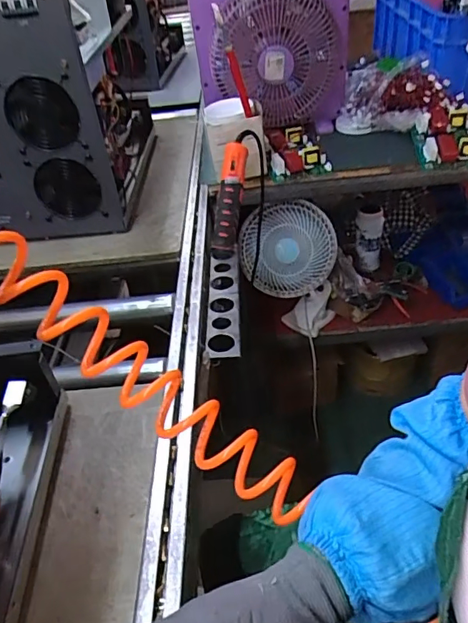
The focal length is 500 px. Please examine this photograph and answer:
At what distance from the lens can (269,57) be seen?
0.980 meters

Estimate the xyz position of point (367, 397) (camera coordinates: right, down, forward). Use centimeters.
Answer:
(38.5, 25.0, 141.2)

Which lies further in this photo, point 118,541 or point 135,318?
point 135,318

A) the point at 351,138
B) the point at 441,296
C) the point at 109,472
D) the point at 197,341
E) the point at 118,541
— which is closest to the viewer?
the point at 118,541

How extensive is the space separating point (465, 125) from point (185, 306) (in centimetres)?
69.8

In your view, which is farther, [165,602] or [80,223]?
[80,223]

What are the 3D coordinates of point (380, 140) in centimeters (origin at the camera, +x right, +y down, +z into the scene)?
(30.0, -34.7, 103.4)

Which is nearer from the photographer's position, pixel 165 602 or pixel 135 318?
pixel 165 602

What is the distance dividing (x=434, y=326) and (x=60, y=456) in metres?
0.975

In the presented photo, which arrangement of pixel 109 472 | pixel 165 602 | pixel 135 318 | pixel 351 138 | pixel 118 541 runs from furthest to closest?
pixel 351 138, pixel 135 318, pixel 109 472, pixel 118 541, pixel 165 602

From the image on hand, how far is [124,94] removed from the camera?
1.281 meters

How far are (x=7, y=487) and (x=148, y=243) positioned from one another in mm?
474

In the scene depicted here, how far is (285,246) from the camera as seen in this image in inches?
41.81

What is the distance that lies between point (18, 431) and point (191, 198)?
584 millimetres

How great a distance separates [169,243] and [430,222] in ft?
2.709

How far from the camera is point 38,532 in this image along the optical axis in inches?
19.93

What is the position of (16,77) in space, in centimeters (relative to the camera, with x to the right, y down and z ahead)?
(-31.0, -33.3, 73.8)

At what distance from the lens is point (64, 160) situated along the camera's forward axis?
0.821 m

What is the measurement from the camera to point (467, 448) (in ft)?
1.164

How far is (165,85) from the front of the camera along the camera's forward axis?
1.565m

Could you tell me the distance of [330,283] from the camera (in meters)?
1.223

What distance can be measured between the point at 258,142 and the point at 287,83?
212mm

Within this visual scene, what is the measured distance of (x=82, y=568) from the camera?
1.537 ft
